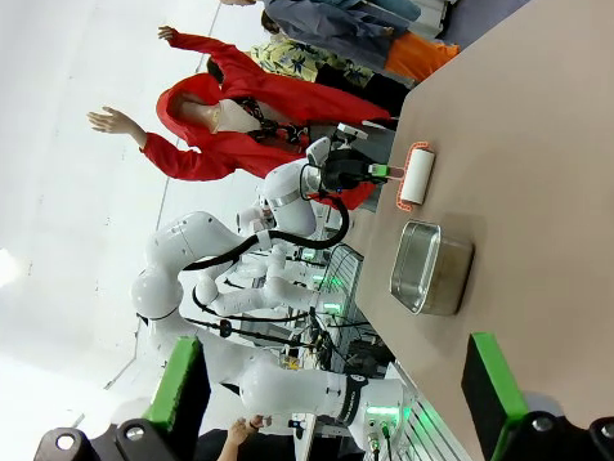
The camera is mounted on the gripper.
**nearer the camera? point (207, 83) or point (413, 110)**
It's point (413, 110).

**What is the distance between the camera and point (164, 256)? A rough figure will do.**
Roughly 1057 millimeters.

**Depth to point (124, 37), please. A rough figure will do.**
Point (124, 37) sits about 4478 millimeters away.

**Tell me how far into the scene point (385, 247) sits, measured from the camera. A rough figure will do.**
The depth is 1081 millimeters.

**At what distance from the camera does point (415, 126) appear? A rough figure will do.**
Somewhere near 1069 millimeters.

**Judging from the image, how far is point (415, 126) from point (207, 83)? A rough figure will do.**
My estimate is 1091 millimeters.

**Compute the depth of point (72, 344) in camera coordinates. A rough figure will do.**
Depth: 4620 millimeters.

